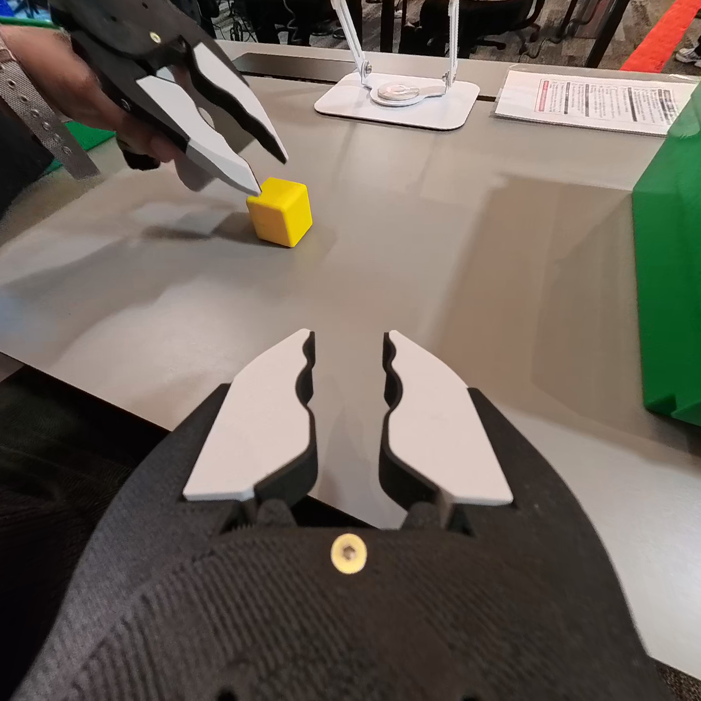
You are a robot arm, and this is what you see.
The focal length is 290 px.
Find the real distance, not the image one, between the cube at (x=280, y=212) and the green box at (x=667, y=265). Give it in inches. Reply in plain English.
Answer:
The real-world distance between the cube at (x=280, y=212) and the green box at (x=667, y=265) is approximately 11.5 in.
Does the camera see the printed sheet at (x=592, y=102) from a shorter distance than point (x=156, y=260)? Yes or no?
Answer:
no
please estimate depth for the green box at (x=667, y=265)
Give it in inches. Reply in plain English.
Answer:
In this image, the depth of the green box at (x=667, y=265) is roughly 8.1 in.
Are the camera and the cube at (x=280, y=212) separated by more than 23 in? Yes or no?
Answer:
no
